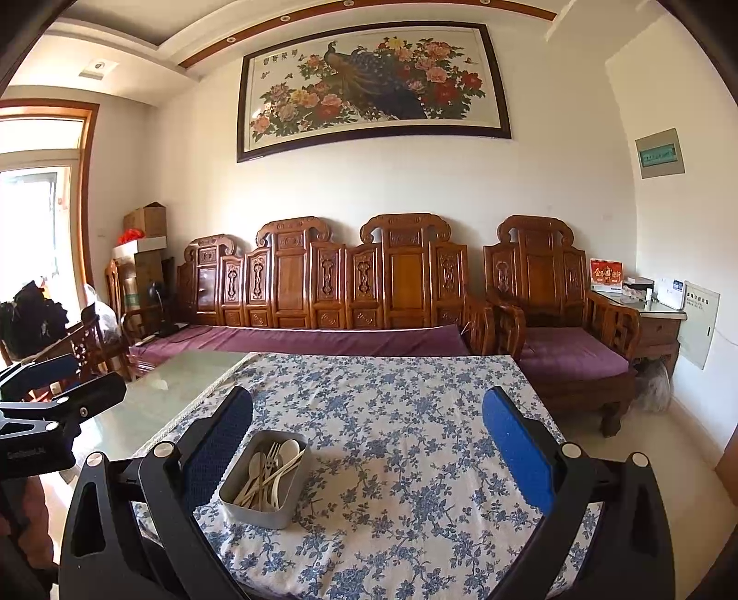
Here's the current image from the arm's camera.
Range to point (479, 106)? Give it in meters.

1.31m

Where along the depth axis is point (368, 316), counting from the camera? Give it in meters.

1.64m

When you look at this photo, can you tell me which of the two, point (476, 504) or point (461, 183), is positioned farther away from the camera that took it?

point (461, 183)

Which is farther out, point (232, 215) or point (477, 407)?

point (232, 215)

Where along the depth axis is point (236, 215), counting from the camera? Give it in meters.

1.77m

